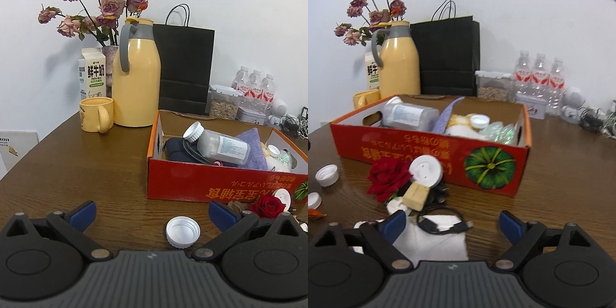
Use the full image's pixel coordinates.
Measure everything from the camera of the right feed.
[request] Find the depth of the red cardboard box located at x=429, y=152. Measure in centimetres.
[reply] Somewhere near 20.9 cm.
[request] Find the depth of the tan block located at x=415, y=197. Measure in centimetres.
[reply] Somewhere near 17.0 cm.
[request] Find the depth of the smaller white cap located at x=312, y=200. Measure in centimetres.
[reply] Somewhere near 16.7 cm.
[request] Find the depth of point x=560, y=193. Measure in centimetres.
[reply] Somewhere near 21.7 cm.
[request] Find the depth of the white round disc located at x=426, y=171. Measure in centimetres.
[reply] Somewhere near 19.9 cm.
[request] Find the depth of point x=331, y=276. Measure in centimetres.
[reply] Somewhere near 3.5 cm.
